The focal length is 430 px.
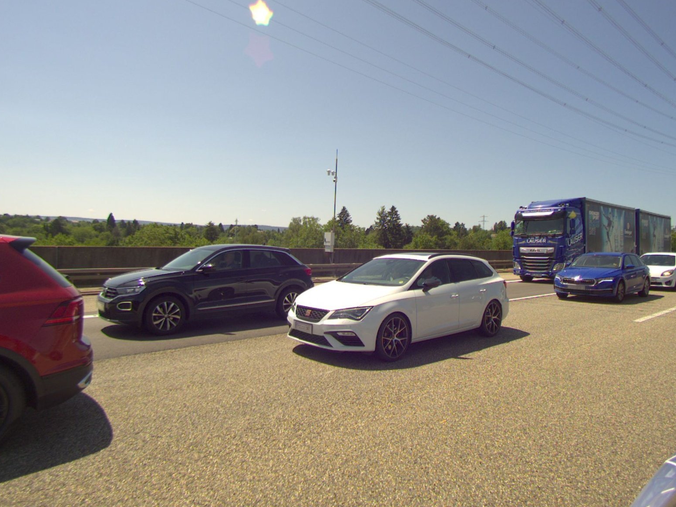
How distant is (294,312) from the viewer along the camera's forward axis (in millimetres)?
6214

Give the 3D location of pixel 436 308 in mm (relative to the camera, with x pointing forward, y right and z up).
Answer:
(6398, 1449, -782)

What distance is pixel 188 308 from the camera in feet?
25.0

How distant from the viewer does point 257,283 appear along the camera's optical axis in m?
8.41

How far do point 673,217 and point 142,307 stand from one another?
36037 mm

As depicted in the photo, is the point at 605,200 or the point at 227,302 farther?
the point at 605,200

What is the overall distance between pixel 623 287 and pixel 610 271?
2.13 feet

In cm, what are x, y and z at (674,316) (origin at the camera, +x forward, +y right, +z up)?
(981, 755, -136)

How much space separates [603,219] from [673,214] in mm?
14192

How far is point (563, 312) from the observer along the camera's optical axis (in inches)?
412

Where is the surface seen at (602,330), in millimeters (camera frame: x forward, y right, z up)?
(8168, 4938, -1378)

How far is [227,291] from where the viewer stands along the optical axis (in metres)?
7.98

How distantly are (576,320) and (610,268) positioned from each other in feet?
16.0

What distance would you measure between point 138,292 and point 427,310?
15.2 ft

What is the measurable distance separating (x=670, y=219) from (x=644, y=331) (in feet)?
93.5

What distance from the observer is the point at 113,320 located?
707cm

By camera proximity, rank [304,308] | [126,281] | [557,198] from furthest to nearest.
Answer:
[557,198]
[126,281]
[304,308]

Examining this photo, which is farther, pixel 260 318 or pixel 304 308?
pixel 260 318

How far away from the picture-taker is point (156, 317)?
287 inches

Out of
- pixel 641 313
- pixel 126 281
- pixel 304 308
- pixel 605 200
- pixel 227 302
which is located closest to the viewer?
pixel 304 308

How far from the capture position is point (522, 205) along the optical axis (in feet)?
68.3

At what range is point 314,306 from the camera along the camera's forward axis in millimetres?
5835

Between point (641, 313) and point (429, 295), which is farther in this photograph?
point (641, 313)
